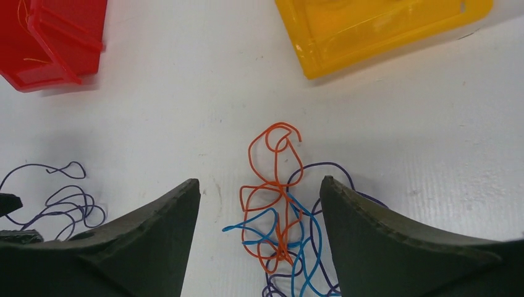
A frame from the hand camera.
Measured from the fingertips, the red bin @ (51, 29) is 12 in away.
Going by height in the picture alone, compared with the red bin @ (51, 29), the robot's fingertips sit lower.
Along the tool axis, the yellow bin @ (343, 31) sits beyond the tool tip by 4 in.
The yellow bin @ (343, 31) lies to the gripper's right.
